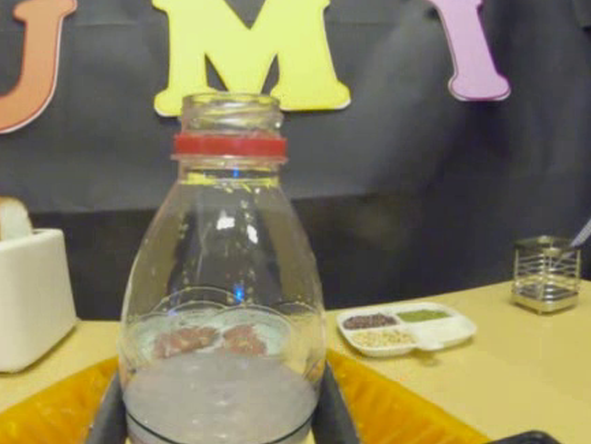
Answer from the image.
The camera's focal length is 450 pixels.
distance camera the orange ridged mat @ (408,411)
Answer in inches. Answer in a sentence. From where the picture was taken, the orange ridged mat @ (408,411) is about 4.2 in away.
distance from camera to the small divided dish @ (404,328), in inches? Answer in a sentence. Looking through the camera, the small divided dish @ (404,328) is about 19.3 in away.
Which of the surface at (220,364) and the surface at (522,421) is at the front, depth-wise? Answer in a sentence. In the comparison between the surface at (220,364) and the surface at (522,421), the closer to the camera is the surface at (220,364).
